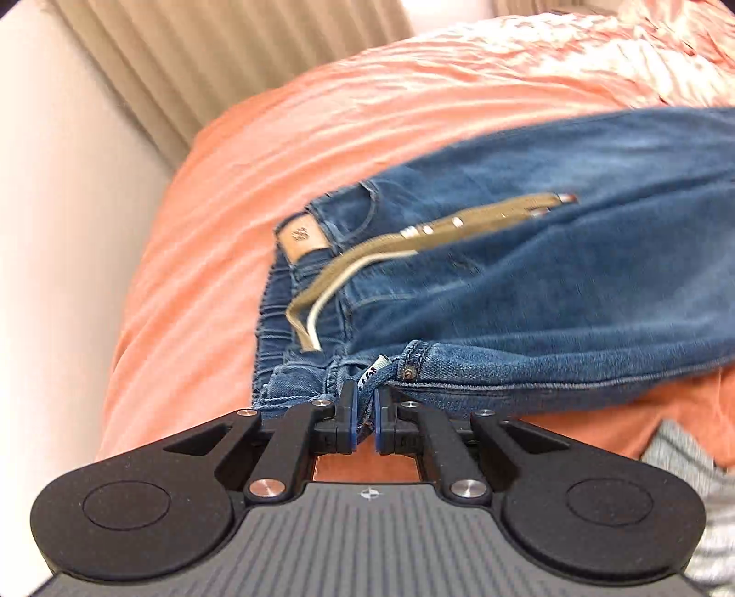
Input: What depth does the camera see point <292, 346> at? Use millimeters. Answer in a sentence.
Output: It's about 303 millimetres away.
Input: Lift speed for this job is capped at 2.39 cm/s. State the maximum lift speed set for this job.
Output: 2.39 cm/s
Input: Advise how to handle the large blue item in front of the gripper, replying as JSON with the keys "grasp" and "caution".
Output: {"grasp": "pinch a thick fold or the waistband firmly between the jaws", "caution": "lift slowly so the fabric does not slip or drag the bedding along"}
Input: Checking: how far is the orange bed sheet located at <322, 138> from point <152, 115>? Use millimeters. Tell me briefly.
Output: Around 1366 millimetres.
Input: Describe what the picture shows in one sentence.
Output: A black and grey two-jaw gripper is at a pair of folded blue jeans with a tan drawstring or strap lying across them, on an orange sheet.
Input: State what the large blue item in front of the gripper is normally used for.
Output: Wearing on the legs
